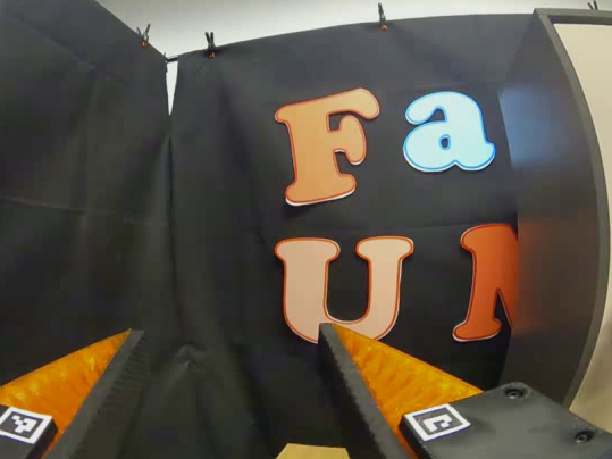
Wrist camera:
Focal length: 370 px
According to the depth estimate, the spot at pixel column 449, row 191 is 790 mm from the camera.
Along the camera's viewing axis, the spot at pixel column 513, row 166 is 646 mm out.
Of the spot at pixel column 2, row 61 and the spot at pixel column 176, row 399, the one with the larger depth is the spot at pixel column 176, row 399.
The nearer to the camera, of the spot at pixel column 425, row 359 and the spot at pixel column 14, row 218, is the spot at pixel column 14, row 218.
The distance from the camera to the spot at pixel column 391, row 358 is 130 mm.
